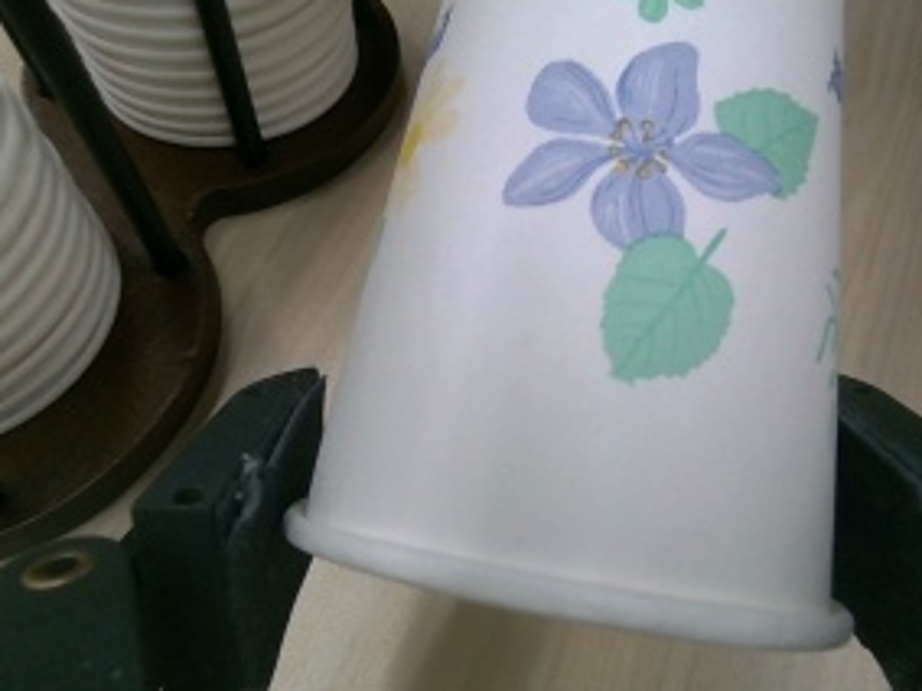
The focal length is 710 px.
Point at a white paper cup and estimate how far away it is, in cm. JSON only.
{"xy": [607, 285], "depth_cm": 6.0}
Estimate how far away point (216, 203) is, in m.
0.183
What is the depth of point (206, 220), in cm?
18.3
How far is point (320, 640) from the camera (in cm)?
13.9
